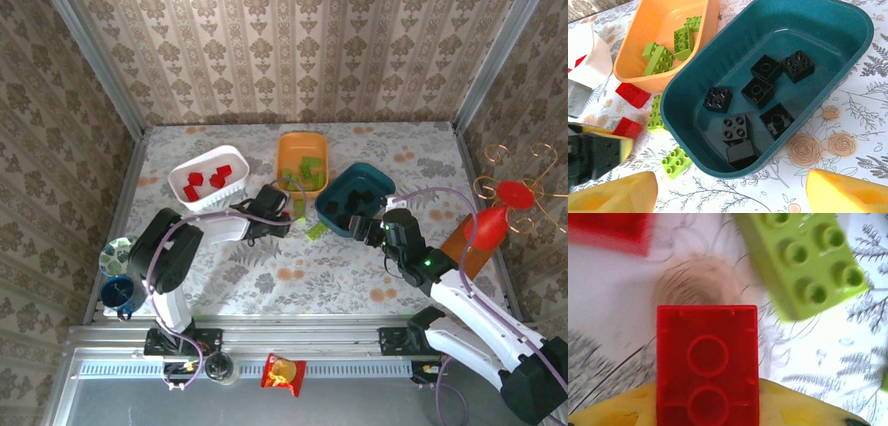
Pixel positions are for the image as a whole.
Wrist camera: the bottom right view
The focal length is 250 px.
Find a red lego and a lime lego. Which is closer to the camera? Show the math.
Red lego: pixel (707, 392), depth ≈ 7.2 cm
Lime lego: pixel (796, 236), depth ≈ 9.3 cm
Comparison: 7.2 < 9.3
Closer: red lego
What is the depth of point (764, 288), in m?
0.110
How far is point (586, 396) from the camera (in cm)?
9.9
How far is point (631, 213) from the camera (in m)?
0.086
